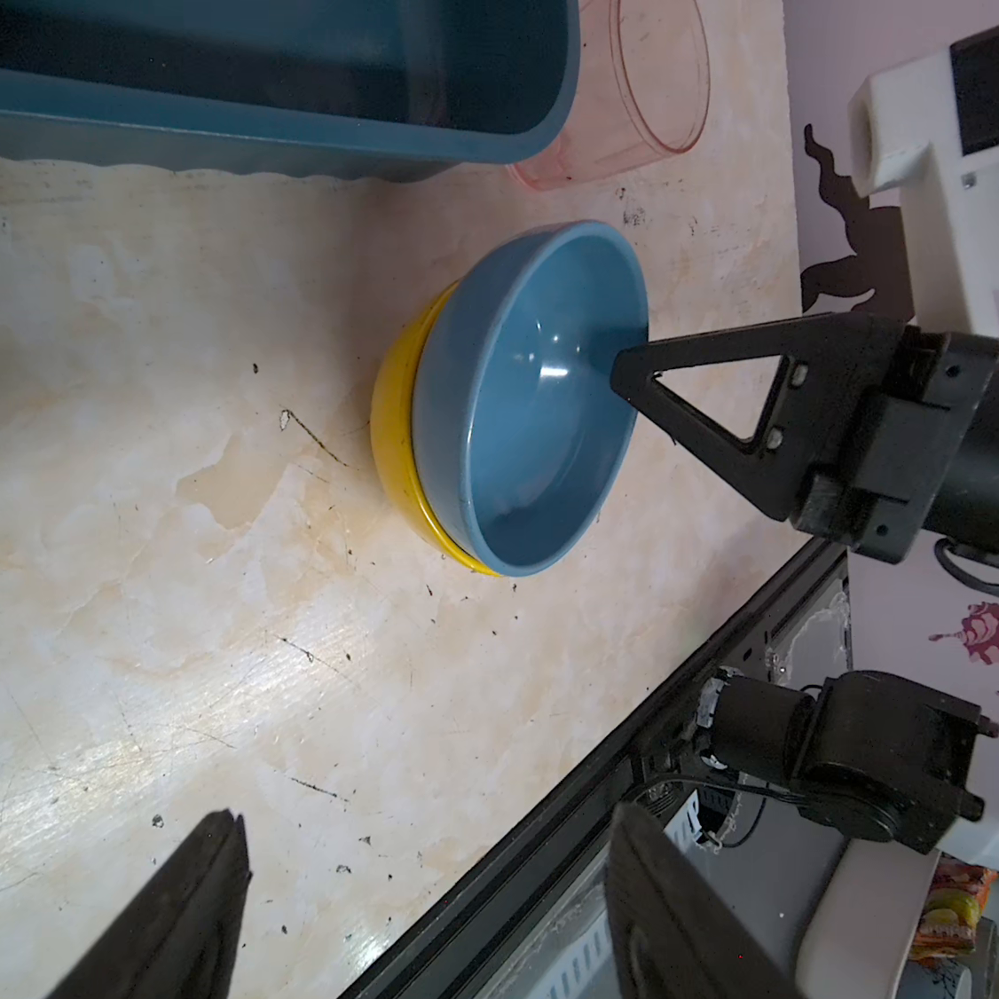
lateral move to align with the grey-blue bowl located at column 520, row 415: Right: 0.046 meters.
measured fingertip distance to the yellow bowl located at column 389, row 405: 0.142 meters.
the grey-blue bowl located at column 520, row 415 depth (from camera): 0.245 meters.
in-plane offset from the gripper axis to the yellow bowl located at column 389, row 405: Left: 0.007 meters, then up: 0.025 meters.
